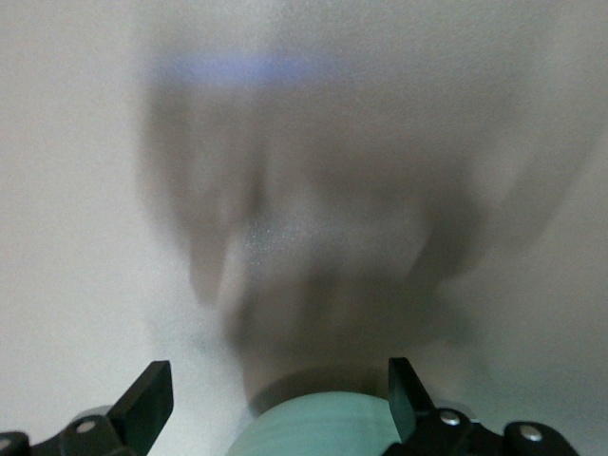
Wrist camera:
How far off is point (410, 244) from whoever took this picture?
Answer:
roughly 6 inches
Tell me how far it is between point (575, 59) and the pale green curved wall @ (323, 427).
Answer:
roughly 6 inches
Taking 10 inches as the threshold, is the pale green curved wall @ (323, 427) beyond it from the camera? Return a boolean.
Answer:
false
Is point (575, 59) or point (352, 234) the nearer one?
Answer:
point (575, 59)
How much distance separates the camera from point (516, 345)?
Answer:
roughly 7 inches
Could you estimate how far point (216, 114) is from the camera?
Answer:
roughly 5 inches
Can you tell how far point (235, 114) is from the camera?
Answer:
roughly 5 inches
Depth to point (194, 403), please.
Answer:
roughly 8 inches
